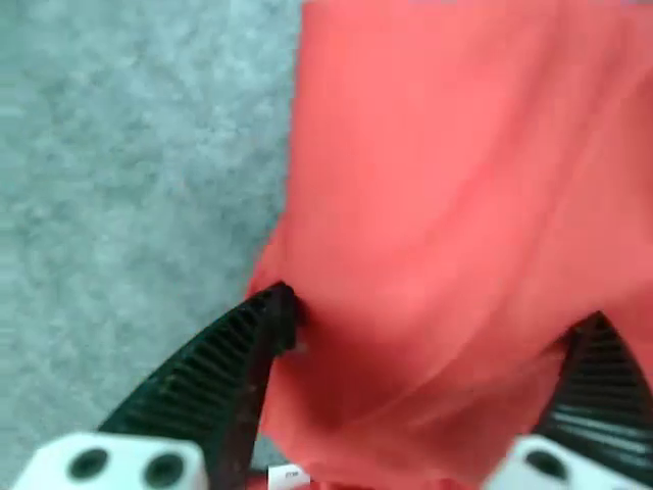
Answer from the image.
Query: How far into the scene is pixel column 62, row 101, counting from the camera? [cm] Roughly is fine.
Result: 11 centimetres
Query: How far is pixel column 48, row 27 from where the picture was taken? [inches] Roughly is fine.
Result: 4 inches
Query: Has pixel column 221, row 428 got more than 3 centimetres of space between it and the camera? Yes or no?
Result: yes
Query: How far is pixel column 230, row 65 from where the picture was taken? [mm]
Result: 100 millimetres
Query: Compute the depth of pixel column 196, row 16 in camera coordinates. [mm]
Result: 96 millimetres
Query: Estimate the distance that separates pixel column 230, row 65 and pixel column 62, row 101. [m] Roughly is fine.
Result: 0.04 metres
